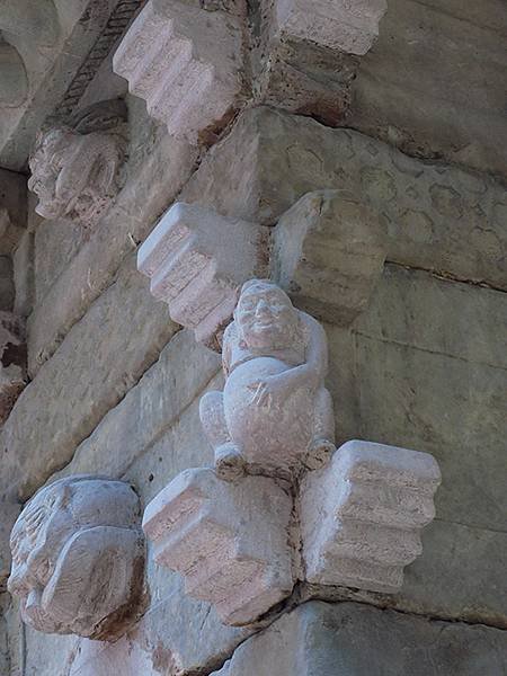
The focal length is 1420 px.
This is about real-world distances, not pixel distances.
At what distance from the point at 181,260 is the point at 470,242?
82cm

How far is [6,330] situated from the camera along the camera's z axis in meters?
5.07

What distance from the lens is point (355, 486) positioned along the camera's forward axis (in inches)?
116

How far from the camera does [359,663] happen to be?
9.55ft

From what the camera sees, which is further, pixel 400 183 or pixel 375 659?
pixel 400 183

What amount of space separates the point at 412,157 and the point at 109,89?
1.28 metres

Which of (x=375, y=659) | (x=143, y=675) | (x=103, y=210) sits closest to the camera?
(x=375, y=659)

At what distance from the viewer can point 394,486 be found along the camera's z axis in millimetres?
2967

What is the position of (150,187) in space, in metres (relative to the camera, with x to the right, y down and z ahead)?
(-0.31, -0.45, 4.23)

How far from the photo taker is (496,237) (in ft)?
12.5

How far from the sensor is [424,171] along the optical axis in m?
3.86

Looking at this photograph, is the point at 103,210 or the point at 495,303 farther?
the point at 103,210

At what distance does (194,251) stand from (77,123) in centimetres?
133

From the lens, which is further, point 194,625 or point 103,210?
point 103,210

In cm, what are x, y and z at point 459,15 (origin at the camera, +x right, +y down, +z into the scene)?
(62, -97, 428)

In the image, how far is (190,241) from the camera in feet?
11.2

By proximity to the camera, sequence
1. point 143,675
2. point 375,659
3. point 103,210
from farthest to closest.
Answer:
point 103,210, point 143,675, point 375,659

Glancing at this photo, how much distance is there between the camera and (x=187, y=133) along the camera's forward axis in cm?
390

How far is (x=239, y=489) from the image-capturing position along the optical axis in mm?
3098

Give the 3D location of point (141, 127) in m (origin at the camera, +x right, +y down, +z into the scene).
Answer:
(-0.35, -0.66, 4.44)

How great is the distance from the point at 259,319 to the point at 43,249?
2113mm

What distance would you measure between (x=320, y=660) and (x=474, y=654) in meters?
0.39

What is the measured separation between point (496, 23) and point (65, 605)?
215 cm
